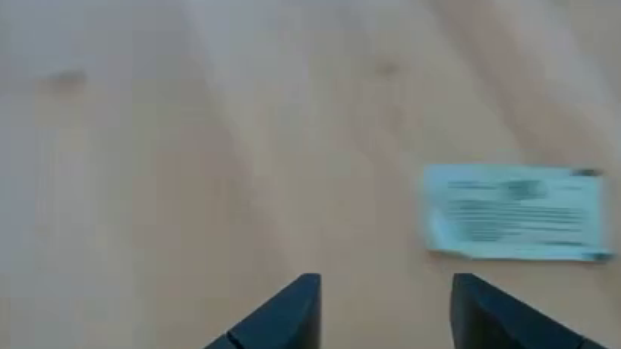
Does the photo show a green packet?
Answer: yes
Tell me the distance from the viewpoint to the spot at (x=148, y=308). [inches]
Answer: 6 inches
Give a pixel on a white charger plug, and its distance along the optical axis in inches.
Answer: no white charger plug in view
